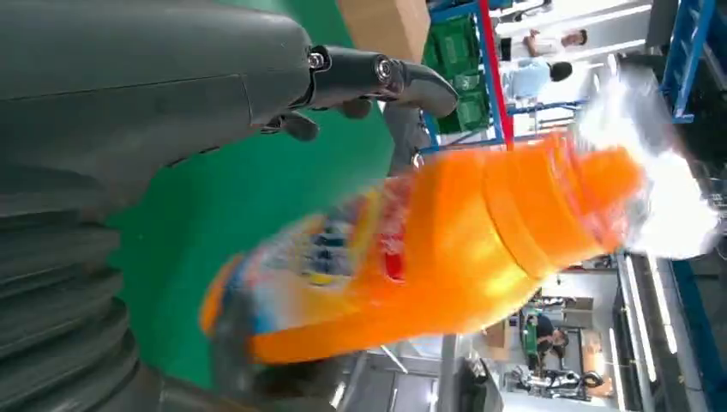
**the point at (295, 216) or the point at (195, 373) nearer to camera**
The point at (195, 373) is closer.

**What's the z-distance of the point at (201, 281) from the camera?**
Looks like 367 millimeters.

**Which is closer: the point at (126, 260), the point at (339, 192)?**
The point at (126, 260) is the nearer one.

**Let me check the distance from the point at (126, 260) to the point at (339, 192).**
The distance is about 381 millimeters.

